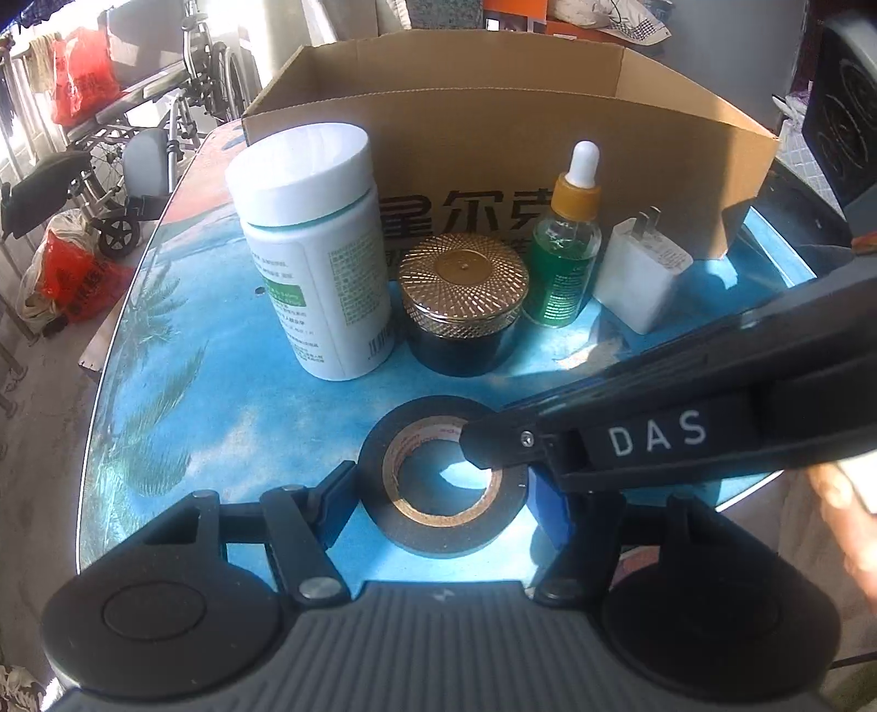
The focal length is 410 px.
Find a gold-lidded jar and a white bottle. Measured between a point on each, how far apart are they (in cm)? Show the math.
Gold-lidded jar: at (464, 285), depth ≈ 16.8 cm
White bottle: at (302, 189), depth ≈ 11.1 cm
Gap in the image plane ≈ 5.6 cm
Depth gap = 16.8 − 11.1 = 5.7 cm
Straight-line distance = √(gap in the image plane² + depth gap²) = √(5.6² + 5.7²) = 8.0 cm
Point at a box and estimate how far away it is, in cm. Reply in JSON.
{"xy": [473, 119], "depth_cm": 15.7}
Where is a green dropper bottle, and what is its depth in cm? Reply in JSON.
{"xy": [568, 238], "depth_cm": 17.0}
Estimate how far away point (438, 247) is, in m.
0.183
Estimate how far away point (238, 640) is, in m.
0.043
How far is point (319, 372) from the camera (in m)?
0.189
